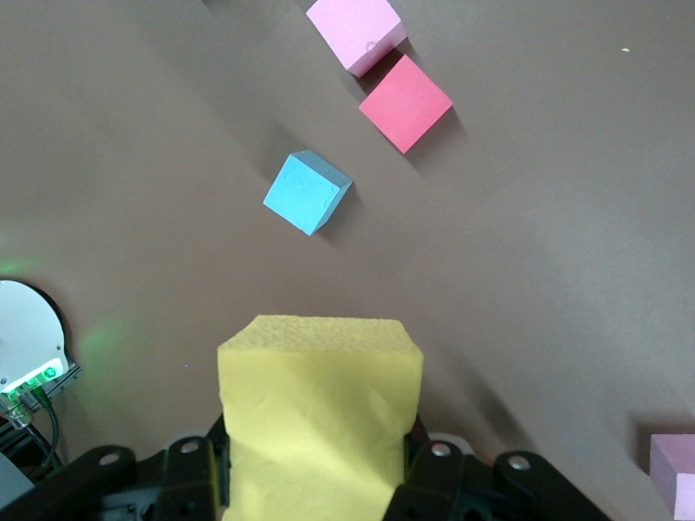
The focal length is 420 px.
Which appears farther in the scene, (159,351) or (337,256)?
(159,351)

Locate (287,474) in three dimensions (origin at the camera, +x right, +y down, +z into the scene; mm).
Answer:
(-19, 63, 125)

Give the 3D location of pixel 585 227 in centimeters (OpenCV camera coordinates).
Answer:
(24.0, -3.8, 42.7)

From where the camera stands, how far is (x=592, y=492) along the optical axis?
52.5 centimetres

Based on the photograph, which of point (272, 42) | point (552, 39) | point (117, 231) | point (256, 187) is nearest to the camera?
point (552, 39)

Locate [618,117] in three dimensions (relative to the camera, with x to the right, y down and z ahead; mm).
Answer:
(251, -138, 391)

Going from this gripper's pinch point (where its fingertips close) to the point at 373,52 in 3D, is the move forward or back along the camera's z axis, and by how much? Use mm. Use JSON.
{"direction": "forward", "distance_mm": 211}

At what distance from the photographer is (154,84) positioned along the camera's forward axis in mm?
474

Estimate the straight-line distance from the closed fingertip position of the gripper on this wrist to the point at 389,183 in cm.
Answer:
33.1

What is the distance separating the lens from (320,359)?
12.3 cm

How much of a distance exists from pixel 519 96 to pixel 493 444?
0.412 m

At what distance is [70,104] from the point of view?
1.651ft

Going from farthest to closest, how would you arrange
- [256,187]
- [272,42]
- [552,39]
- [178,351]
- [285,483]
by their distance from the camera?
[178,351]
[256,187]
[272,42]
[552,39]
[285,483]

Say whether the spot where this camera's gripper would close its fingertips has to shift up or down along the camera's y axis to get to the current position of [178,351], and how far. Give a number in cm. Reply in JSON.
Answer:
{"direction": "down", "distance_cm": 5.9}

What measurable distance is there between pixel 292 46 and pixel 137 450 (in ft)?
2.112

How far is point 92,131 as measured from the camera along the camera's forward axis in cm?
50.9

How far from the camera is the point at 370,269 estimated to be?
49.1 centimetres

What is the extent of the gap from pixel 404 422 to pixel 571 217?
0.380 meters

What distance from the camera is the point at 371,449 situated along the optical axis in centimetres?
12.5

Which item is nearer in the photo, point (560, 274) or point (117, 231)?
point (560, 274)

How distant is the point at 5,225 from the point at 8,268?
0.222ft

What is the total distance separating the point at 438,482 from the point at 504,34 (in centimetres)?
41.3

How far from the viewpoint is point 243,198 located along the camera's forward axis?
49.5 cm

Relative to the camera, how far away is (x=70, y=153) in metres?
0.524

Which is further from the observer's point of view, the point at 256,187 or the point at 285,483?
the point at 256,187

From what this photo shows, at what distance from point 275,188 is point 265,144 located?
80 millimetres

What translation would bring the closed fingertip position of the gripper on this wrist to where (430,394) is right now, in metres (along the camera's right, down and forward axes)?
(0.110, 0.100, 0.362)
